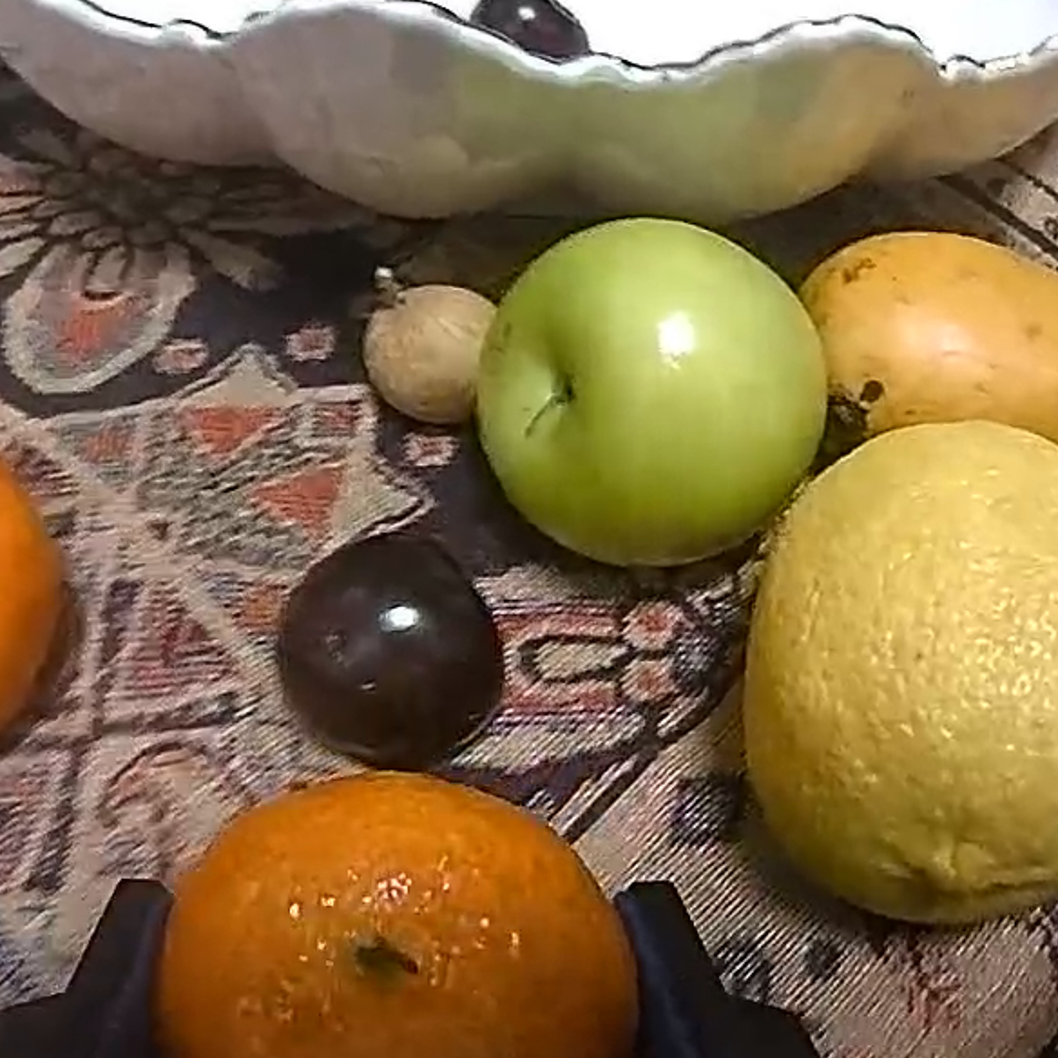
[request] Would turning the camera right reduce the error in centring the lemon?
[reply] yes
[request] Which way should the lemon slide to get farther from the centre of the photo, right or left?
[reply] right
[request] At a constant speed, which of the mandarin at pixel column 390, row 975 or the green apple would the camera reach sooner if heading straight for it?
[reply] the mandarin
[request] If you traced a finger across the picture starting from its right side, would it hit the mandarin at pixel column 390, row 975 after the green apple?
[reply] yes
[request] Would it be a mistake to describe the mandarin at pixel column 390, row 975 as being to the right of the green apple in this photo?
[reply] yes
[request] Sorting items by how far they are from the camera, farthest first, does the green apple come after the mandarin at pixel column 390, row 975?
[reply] no
